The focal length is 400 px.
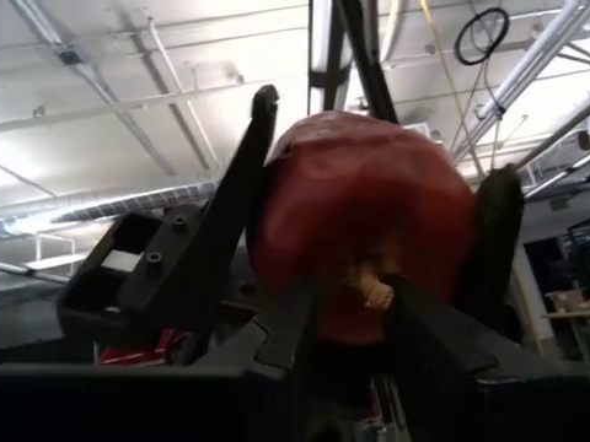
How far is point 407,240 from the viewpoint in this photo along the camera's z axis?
0.113 metres

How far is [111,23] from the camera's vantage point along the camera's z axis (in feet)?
8.091

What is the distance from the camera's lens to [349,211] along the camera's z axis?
4.32 inches

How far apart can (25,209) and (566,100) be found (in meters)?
5.499

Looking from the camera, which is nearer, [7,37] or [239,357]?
[239,357]

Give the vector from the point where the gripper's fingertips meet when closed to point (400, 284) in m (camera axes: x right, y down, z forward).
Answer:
(0.009, -0.005, -0.013)

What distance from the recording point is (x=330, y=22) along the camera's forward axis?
5.588ft

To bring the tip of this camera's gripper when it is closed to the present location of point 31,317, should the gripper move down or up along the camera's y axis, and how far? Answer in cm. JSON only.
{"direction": "down", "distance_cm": 112.7}

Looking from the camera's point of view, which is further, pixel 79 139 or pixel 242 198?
pixel 79 139

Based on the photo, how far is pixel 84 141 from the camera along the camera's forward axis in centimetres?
344.9

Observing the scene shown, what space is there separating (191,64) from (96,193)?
1.949 metres

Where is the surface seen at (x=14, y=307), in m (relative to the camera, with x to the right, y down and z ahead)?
(-3.374, 1.046, 4.963)

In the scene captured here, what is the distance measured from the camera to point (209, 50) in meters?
2.746

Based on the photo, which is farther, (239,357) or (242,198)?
(242,198)

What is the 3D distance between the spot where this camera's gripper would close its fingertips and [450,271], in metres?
0.031

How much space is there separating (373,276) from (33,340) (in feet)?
18.511

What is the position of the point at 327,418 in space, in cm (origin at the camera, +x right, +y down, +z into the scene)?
(1.3, 7.6, 15.2)

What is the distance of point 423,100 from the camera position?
363.5 cm

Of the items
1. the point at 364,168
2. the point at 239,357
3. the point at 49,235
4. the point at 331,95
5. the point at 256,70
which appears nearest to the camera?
the point at 239,357

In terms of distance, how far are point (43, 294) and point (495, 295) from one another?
19.414ft

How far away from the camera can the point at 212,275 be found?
130mm

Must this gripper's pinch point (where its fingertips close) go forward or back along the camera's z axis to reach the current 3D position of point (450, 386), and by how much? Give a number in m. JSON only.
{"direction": "back", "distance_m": 0.045}

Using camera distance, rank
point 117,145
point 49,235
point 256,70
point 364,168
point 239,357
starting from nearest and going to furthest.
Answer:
point 239,357 → point 364,168 → point 256,70 → point 117,145 → point 49,235

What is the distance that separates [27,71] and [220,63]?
123.2 cm

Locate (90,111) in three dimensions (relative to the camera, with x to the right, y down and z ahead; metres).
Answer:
(-1.492, -0.805, 3.000)

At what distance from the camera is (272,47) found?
9.164ft
